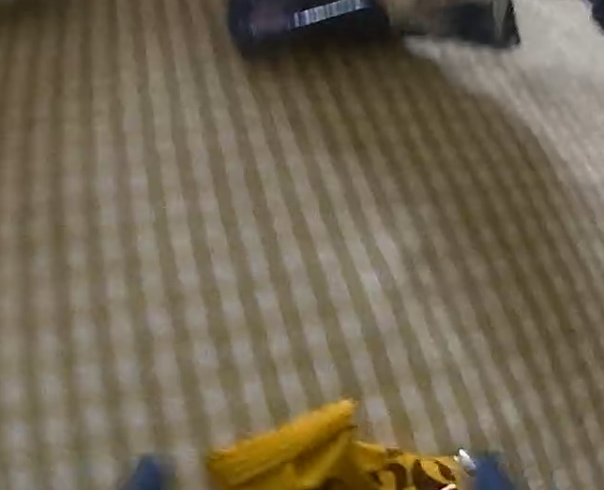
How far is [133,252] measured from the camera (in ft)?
0.510

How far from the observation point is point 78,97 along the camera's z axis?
0.183m

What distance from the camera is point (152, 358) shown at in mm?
140

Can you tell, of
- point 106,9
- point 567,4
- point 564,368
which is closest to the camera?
point 564,368

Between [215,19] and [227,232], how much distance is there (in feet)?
0.353

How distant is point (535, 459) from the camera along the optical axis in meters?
0.146

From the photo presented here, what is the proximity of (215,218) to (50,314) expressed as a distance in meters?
0.055

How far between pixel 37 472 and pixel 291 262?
89 mm

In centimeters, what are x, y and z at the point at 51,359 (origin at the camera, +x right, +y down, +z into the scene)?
(-6.3, 2.7, 13.3)

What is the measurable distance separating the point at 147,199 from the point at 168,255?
20mm

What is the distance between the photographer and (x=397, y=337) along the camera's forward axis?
0.519 ft

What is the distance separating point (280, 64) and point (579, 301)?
13.9 centimetres

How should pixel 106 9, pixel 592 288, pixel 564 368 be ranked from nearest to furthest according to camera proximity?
pixel 564 368, pixel 592 288, pixel 106 9

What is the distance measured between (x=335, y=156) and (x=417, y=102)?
0.054m

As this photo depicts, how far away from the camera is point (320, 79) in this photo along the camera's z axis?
0.214 m

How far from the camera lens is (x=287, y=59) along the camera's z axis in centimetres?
21.6

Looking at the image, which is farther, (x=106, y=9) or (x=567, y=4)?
(x=567, y=4)

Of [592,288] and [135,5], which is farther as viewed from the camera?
[135,5]

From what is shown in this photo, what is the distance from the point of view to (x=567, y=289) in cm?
18.3

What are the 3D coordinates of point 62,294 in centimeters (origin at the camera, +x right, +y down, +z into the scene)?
(-6.3, 1.2, 14.3)

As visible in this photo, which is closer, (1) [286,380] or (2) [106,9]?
(1) [286,380]

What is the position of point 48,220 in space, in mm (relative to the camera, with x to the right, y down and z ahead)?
(-72, -8, 155)

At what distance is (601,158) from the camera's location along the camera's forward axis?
236 millimetres
